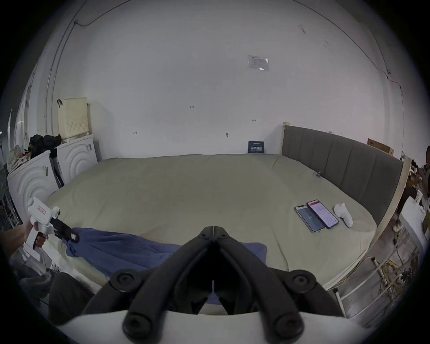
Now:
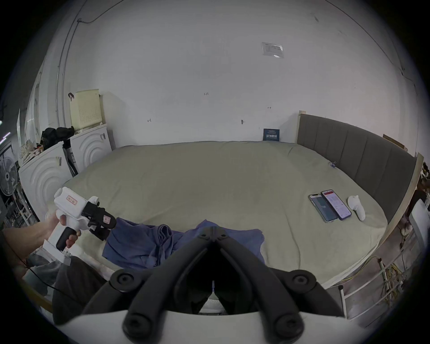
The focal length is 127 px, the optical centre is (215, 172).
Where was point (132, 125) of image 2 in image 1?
[118, 137]
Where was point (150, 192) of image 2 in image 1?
[136, 208]
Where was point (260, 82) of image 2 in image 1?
[245, 95]
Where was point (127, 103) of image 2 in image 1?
[114, 114]
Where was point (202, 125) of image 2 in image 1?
[188, 139]
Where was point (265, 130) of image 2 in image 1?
[249, 142]
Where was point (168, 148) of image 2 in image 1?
[153, 162]
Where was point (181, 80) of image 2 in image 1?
[168, 93]
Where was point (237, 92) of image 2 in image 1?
[223, 105]
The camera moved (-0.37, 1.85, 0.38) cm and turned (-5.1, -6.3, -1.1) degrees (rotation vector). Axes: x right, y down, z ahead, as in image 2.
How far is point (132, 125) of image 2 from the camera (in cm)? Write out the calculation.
Same point in image 1: (118, 137)
Lens distortion: too large to triangulate
Estimated depth: about 122.2 cm
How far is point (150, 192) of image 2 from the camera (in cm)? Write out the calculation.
Same point in image 1: (136, 208)
Lens distortion: too large to triangulate
Estimated depth: about 48.9 cm
